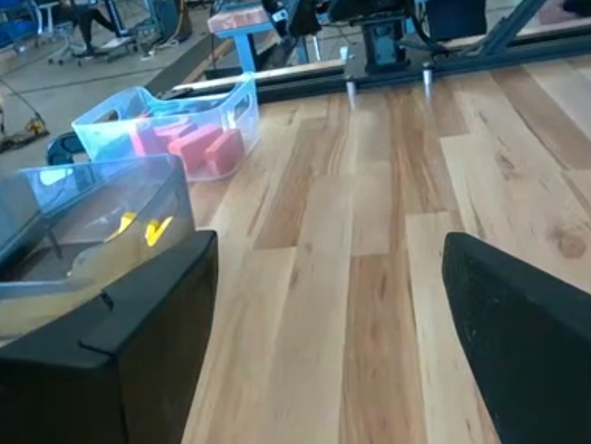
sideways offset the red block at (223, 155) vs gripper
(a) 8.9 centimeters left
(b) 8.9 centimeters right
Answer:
(a) 8.9 centimeters left
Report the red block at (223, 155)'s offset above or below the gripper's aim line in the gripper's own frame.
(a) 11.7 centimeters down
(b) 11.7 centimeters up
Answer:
(a) 11.7 centimeters down
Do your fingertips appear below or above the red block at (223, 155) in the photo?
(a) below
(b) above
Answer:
(a) below
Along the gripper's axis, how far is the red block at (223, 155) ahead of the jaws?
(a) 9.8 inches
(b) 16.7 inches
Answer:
(b) 16.7 inches
